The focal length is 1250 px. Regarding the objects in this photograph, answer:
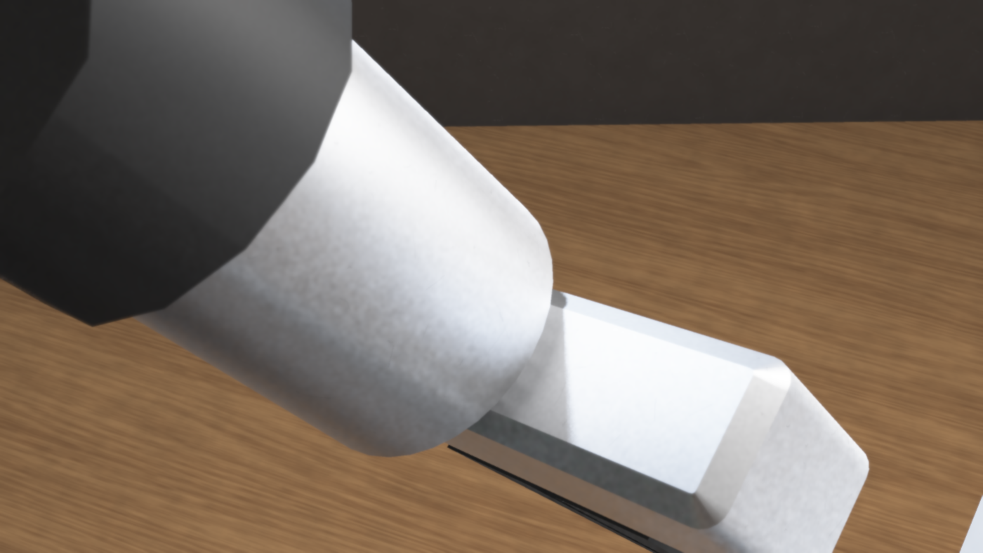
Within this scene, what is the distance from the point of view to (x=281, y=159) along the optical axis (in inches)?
5.87

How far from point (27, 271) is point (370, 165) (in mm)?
45

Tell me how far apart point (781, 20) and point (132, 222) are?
8.835ft

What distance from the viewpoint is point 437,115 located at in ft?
9.173

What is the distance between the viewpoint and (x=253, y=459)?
2020 mm

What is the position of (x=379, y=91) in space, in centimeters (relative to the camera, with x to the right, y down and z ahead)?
(-1.5, -2.5, 17.2)

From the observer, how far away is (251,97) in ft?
0.473

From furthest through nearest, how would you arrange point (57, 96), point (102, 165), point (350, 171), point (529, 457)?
point (529, 457)
point (350, 171)
point (102, 165)
point (57, 96)

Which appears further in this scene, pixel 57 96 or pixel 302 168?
pixel 302 168

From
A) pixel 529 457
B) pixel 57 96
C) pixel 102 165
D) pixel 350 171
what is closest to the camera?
pixel 57 96

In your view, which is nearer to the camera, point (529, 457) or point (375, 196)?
point (375, 196)

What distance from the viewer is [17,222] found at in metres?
0.140

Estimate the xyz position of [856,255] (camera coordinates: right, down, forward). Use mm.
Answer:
(726, -43, 2478)

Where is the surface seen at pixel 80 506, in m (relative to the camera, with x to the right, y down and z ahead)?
(-0.638, 0.357, 1.936)

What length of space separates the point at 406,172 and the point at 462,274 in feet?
0.061

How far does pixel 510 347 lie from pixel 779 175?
2587mm

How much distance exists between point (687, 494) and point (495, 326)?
0.126ft

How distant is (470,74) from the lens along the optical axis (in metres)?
2.735

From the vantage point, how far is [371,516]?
193.3 cm

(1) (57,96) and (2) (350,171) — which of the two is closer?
(1) (57,96)

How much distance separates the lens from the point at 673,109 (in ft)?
9.256

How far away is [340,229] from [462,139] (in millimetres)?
2631

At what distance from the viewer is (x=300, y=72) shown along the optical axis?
0.150 metres
